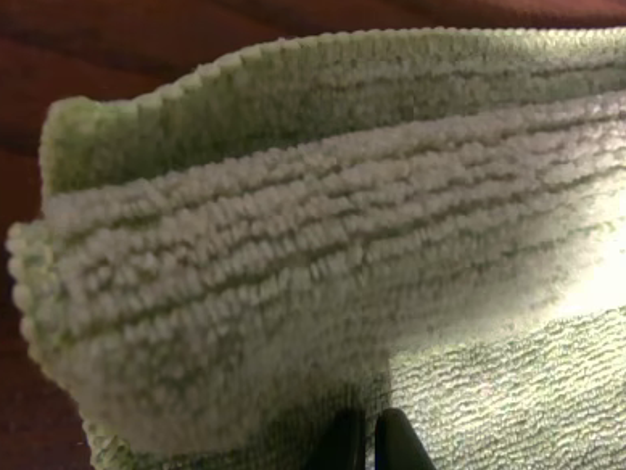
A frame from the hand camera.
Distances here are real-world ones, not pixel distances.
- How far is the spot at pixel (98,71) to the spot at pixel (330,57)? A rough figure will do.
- 3 centimeters.
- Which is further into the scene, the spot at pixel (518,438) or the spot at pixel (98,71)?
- The spot at pixel (518,438).
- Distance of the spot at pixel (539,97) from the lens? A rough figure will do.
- 10 centimeters.
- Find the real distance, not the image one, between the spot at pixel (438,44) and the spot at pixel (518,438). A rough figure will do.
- 8 centimeters.
